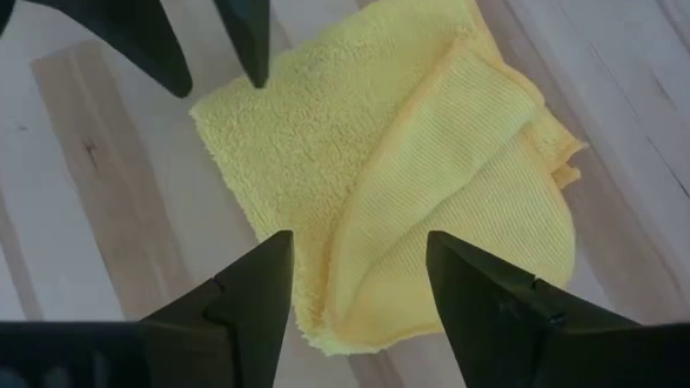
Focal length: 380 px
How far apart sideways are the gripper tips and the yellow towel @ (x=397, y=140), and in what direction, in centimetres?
Estimate: 2.4 centimetres right.
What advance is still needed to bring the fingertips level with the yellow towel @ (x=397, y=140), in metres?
About 0.083 metres along the axis.
